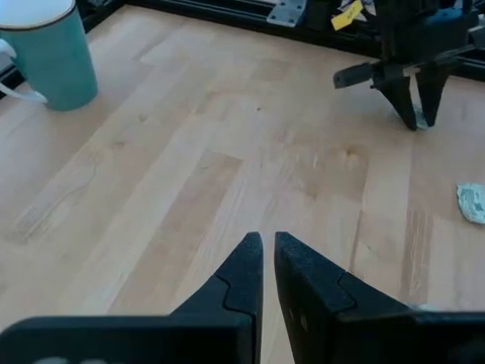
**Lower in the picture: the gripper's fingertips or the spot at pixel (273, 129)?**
the gripper's fingertips

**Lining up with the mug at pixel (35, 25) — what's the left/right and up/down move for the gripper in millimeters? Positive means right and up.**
-216, 96

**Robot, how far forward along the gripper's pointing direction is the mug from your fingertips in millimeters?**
272

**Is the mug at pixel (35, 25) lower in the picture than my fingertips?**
no

